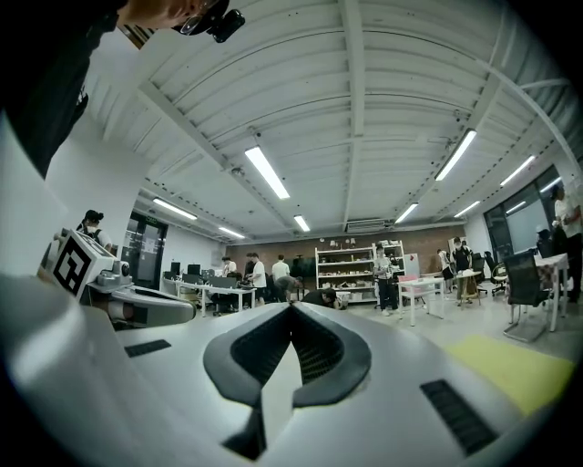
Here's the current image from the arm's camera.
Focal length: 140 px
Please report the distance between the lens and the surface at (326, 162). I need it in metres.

Approx. 2.15 m

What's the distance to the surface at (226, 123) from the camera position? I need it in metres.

Approx. 1.39 m

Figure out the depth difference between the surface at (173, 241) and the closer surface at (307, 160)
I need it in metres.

Approx. 1.77 m

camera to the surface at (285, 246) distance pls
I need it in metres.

Approx. 5.15 m

